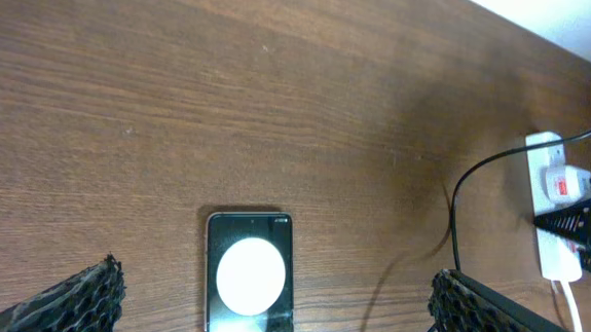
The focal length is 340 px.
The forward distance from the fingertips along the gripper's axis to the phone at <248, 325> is 9.9 centimeters.
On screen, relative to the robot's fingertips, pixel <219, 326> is lower.
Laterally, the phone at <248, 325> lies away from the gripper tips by 2.6 centimeters to the left.
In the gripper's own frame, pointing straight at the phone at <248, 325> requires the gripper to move down.
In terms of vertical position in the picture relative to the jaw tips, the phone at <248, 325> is further down.
